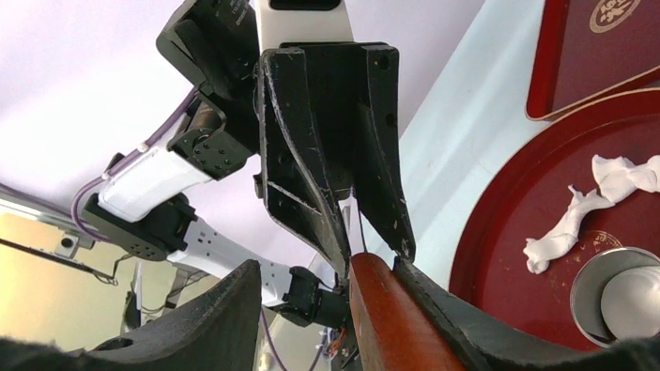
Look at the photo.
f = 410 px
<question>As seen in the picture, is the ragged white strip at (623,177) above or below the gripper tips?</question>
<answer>above</answer>
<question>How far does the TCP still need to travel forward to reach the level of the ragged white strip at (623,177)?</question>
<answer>15.0 cm</answer>
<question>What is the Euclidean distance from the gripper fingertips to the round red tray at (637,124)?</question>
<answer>34.2 cm</answer>
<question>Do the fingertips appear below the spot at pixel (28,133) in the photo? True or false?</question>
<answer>true</answer>
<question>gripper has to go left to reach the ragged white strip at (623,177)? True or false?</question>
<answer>false</answer>
